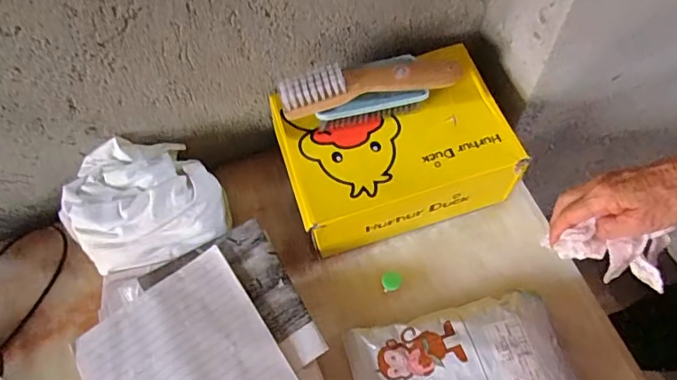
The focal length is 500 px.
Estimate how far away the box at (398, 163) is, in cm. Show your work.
Edges: (289, 179), (503, 115)
Physical size: about 26.6 cm
Apparent size = sqrt((503 - 289)^2 + (179 - 115)^2) = 223 px
Depth = focal length * physical size / apparent size = 500 * 26.6 / 223 = 59.6 cm
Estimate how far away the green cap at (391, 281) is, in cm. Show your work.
Edges: (381, 281), (402, 281)
Physical size: about 2.5 cm
Apparent size = 402 - 381 = 21 px
Depth = focal length * physical size / apparent size = 500 * 2.5 / 21 = 59.5 cm
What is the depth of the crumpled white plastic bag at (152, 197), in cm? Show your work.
Edges: (58, 212), (228, 212)
Physical size: about 20.0 cm
Apparent size = 228 - 58 = 170 px
Depth = focal length * physical size / apparent size = 500 * 20.0 / 170 = 58.8 cm
